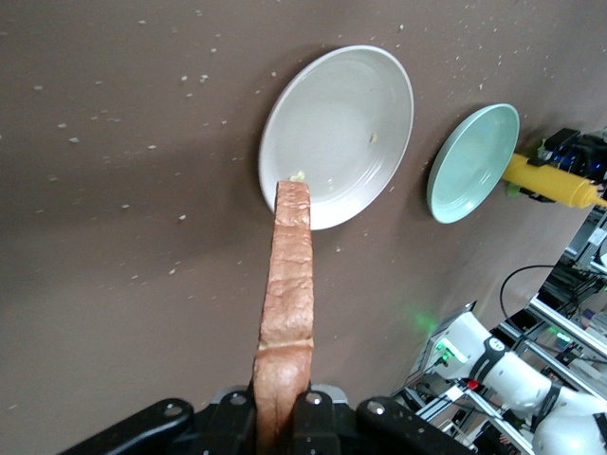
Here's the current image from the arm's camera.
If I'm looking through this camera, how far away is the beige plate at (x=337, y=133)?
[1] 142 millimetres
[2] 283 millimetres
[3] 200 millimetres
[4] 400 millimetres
4
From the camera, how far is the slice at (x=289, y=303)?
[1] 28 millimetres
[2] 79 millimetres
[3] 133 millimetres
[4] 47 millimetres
3
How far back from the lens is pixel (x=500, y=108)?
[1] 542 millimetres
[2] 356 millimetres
1
